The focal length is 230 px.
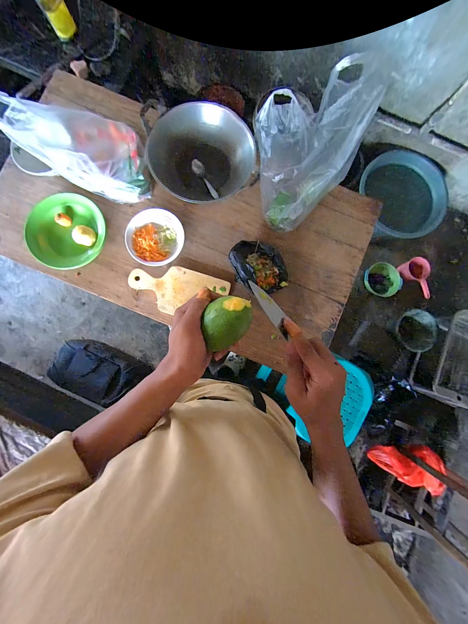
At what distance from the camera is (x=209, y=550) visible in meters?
0.15

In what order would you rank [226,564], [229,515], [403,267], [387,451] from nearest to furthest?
[226,564] < [229,515] < [387,451] < [403,267]

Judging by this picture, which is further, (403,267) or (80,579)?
(403,267)

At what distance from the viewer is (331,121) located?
0.48 m

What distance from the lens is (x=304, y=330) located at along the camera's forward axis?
2.256 ft

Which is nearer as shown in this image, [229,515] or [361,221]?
[229,515]

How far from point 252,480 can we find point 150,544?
0.10 metres

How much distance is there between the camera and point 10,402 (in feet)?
2.82

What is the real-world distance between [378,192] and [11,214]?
181.2 centimetres

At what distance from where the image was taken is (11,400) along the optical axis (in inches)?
34.29

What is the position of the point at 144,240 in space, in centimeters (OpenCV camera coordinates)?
(-24.8, -19.9, 64.8)

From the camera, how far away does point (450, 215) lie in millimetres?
1639

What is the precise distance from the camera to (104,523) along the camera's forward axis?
0.16m

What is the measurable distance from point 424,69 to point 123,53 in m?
1.33

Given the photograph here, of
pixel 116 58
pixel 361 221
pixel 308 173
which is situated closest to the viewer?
pixel 308 173

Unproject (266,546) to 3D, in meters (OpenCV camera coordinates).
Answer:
(0.023, 0.167, 0.167)

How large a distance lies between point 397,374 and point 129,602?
4.870 feet

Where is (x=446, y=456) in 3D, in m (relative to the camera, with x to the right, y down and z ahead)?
(1.281, 0.874, 1.412)

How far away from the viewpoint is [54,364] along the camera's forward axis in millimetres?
1140

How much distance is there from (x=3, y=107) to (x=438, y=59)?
1514 mm

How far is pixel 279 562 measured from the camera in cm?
15.9

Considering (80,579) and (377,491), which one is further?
(377,491)

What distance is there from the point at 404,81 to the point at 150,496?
168.6 cm
